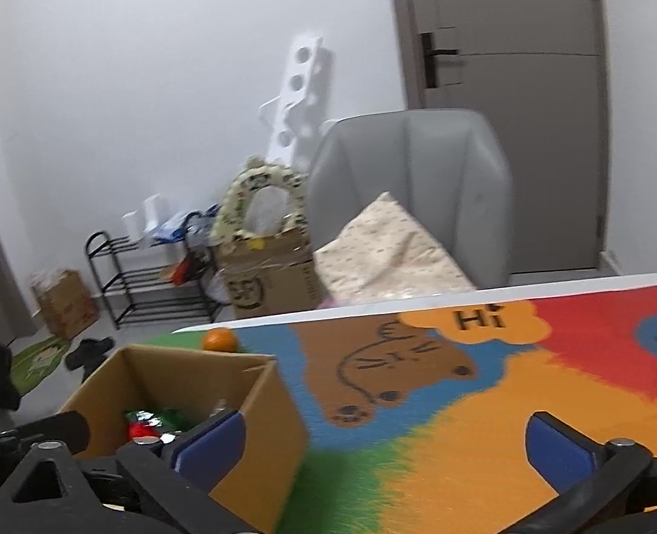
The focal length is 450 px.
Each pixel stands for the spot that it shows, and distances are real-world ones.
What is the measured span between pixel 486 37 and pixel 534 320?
5.061 ft

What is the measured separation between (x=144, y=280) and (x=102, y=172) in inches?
23.92

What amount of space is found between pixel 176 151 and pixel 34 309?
1.452 meters

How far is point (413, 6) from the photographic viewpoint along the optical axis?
5.136ft

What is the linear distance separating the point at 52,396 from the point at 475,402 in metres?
2.041

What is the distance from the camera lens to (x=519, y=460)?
0.290 metres

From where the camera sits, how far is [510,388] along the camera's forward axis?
14.32 inches

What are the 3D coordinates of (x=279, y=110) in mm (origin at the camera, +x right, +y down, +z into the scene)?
(-206, -623, 1734)

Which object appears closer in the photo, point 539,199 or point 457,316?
point 457,316

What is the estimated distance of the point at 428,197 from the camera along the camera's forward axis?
3.328ft

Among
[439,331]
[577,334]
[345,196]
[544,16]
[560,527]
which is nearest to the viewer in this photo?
[560,527]

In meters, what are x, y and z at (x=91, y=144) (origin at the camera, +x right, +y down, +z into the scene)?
(-1.205, -0.633, 2.017)

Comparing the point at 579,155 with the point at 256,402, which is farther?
the point at 579,155

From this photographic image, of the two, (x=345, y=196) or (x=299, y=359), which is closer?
(x=299, y=359)

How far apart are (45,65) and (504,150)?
7.542ft

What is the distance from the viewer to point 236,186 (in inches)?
62.89

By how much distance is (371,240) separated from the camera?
3.260 feet

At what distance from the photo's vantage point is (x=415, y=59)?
1658 mm

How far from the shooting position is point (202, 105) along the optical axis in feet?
6.126

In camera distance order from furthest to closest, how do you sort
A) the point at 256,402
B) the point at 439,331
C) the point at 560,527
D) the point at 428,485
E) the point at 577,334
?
the point at 439,331 → the point at 577,334 → the point at 428,485 → the point at 256,402 → the point at 560,527

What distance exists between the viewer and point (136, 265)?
227.2cm

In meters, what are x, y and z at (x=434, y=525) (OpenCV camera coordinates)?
(0.067, 0.171, 0.259)

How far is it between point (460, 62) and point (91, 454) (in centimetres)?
179.0
